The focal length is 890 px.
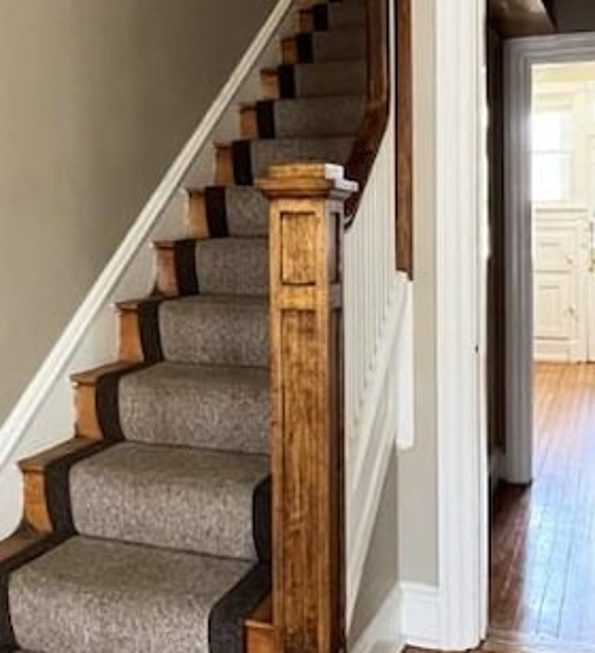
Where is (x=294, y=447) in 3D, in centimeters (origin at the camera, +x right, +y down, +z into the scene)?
(-1, 25, 184)

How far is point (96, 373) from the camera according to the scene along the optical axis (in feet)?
8.99

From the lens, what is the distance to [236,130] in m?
3.68

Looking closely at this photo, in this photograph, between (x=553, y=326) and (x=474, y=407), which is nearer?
(x=474, y=407)

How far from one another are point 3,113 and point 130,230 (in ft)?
2.38

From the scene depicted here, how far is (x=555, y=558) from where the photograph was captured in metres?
3.42

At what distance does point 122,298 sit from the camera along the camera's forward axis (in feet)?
9.69

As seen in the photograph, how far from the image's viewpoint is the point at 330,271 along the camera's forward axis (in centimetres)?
177

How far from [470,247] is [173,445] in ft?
3.37

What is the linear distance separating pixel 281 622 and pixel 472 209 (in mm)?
1248

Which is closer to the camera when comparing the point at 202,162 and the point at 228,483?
the point at 228,483

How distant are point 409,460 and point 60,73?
5.02 feet

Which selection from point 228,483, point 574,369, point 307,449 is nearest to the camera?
point 307,449

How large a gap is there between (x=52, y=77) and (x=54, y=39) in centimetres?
11

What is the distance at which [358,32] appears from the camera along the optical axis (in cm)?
433

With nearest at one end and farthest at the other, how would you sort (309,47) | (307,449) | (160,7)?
1. (307,449)
2. (160,7)
3. (309,47)

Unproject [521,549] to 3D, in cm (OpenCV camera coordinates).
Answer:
(87, 86, 352)

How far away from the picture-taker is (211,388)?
2.57 meters

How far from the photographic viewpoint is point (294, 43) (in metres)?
4.18

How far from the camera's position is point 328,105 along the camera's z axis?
3.71 metres

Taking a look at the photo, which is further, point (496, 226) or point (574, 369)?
point (574, 369)

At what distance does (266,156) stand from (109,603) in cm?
202

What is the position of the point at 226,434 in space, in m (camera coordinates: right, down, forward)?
(-0.20, 0.30, 2.55)
